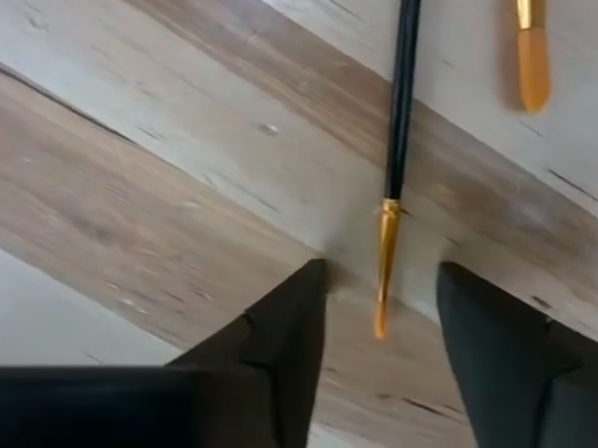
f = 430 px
Vertically, in the tool's frame, how far is it from the tool tip's line to the brush at (396,144)? In m, please. Answer: up: 0.040
